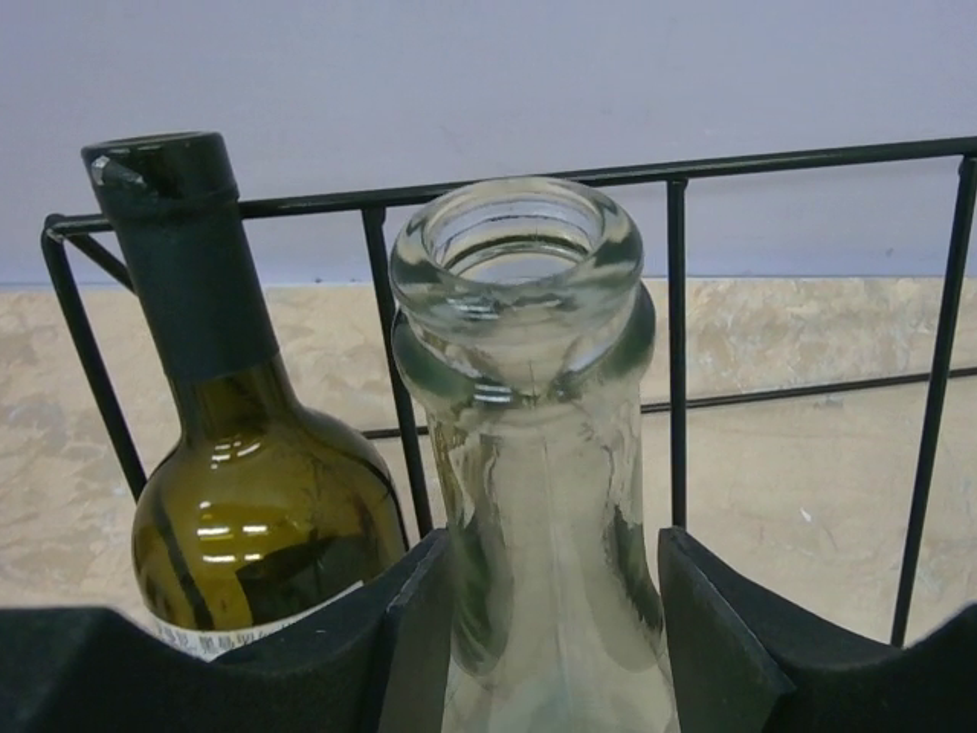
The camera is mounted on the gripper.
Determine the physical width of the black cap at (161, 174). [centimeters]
1.7 centimetres
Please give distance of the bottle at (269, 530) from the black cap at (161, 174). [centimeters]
9.0 centimetres
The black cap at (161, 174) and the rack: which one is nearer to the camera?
The black cap
